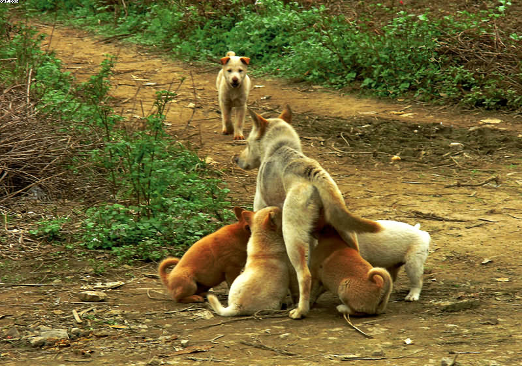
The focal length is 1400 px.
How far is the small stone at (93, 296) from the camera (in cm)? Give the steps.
Endpoints: (79, 296), (107, 296)
Actual size ≈ 22.3 cm
Size in pixels = 107 - 79 = 28 px
Depth = focal length * actual size / size in pixels = 1400 * 22.3 / 28 = 1115.0 cm
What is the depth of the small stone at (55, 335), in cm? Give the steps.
Endpoints: (39, 335), (68, 333)
Actual size ≈ 19.8 cm
Size in pixels = sqrt((68 - 39)^2 + (335 - 333)^2) = 29 px
Depth = focal length * actual size / size in pixels = 1400 * 19.8 / 29 = 955.9 cm
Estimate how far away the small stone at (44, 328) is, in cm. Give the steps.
Endpoints: (38, 328), (51, 328)
Actual size ≈ 9.7 cm
Size in pixels = 51 - 38 = 13 px
Depth = focal length * actual size / size in pixels = 1400 * 9.7 / 13 = 1044.6 cm
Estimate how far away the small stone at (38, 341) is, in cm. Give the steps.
Endpoints: (28, 341), (46, 340)
Actual size ≈ 12.0 cm
Size in pixels = sqrt((46 - 28)^2 + (341 - 340)^2) = 18 px
Depth = focal length * actual size / size in pixels = 1400 * 12.0 / 18 = 933.3 cm
